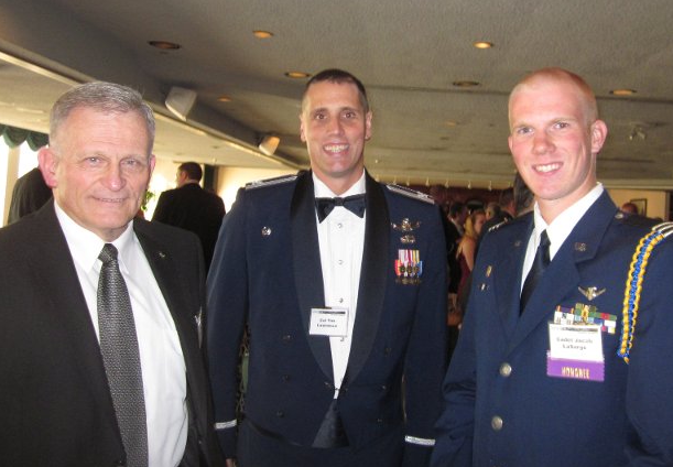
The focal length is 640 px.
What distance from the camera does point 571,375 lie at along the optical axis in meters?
1.37

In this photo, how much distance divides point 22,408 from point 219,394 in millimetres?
815

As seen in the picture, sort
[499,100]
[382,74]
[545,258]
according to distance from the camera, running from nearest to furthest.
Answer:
[545,258]
[382,74]
[499,100]

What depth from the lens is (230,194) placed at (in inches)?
769

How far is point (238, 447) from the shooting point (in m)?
2.01

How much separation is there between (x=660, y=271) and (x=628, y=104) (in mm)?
7291

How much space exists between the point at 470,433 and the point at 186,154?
1394cm

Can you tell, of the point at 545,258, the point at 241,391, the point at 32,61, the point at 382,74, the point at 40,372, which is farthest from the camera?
the point at 382,74

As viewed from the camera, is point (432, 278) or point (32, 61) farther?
point (32, 61)

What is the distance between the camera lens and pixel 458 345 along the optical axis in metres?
1.80

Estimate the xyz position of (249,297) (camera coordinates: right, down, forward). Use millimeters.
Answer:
(-276, 205, 2033)

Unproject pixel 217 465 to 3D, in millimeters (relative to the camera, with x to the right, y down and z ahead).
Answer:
(-300, 585, 1608)

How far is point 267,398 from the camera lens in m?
1.93

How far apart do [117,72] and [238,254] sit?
4.87 m

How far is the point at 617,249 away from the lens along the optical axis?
54.7 inches

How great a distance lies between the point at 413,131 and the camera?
10.8 m

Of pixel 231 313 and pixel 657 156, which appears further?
pixel 657 156

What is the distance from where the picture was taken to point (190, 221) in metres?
5.34

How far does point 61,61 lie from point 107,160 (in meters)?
4.40

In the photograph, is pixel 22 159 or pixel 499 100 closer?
pixel 499 100

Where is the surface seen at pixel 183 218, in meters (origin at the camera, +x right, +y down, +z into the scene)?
(-1.28, -0.12, 5.36)

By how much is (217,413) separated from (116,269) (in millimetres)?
737

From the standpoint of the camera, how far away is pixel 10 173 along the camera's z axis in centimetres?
1255
